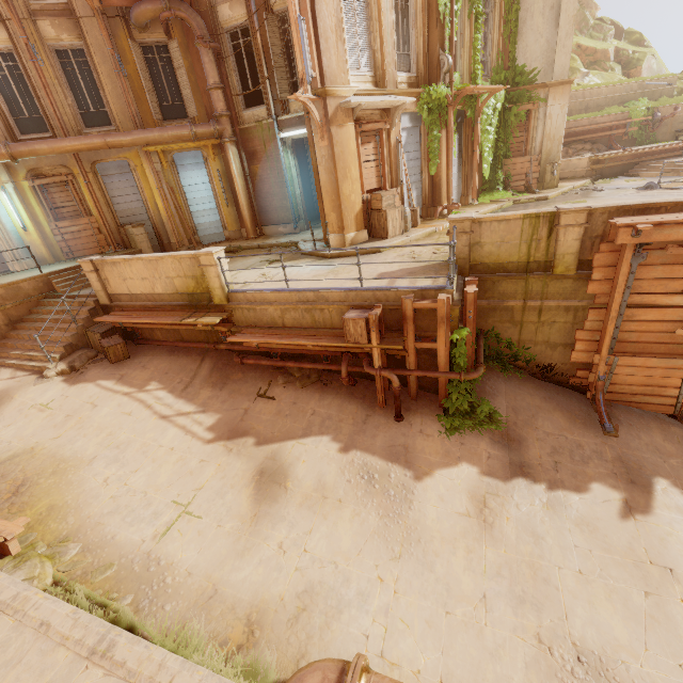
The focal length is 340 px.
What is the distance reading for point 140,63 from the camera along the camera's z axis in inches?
520

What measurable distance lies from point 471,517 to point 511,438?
7.65 feet

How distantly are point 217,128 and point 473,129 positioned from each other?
36.0 ft

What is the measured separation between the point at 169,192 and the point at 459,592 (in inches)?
670

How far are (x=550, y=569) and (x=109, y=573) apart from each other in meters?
7.34

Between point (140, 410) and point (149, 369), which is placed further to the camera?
point (149, 369)

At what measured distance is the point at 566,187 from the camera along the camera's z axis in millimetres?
16781

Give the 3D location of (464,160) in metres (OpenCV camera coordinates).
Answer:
(5.63, -8.26, 15.60)

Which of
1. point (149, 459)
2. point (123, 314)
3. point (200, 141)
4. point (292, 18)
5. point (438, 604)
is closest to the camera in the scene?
point (438, 604)

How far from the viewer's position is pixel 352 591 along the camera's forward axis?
18.3ft

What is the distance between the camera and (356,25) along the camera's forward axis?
10562mm

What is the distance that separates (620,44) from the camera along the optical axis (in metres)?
28.3

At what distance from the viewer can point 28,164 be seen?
13188 mm

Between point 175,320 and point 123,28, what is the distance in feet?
39.5

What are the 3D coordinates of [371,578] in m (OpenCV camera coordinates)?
(0.51, 3.99, 5.74)

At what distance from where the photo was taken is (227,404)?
9195mm

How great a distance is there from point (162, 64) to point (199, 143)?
3206 millimetres

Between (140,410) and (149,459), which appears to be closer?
(149,459)

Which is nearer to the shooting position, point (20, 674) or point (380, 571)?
point (20, 674)

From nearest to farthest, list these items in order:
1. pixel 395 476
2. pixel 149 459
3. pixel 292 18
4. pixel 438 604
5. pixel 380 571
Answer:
1. pixel 438 604
2. pixel 380 571
3. pixel 395 476
4. pixel 149 459
5. pixel 292 18

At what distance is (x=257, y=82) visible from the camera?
17109mm

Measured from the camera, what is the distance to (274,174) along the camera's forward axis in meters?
14.9

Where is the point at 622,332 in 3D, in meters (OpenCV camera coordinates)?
(6.77, -0.22, 8.22)
